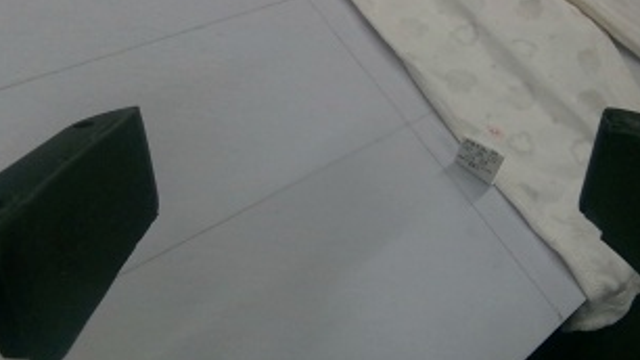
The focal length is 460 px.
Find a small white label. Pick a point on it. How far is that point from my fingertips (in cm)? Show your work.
Where the fingertips would meet: pixel (356, 147), depth ≈ 10.8 cm
Small white label: pixel (477, 160), depth ≈ 20.2 cm
Forward = object depth - fingertip depth = 20.2 - 10.8 = 9.4 cm
Right of the fingertips ≈ 5.8 cm
Down from the fingertips ≈ 0.1 cm
Straight-line distance = sqrt(forward^2 + right^2 + down^2) = sqrt(9.4^2 + 5.8^2 + 0.1^2) = 11.0 cm
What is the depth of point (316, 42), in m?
0.229
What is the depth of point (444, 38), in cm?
24.7
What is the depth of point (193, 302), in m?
0.159
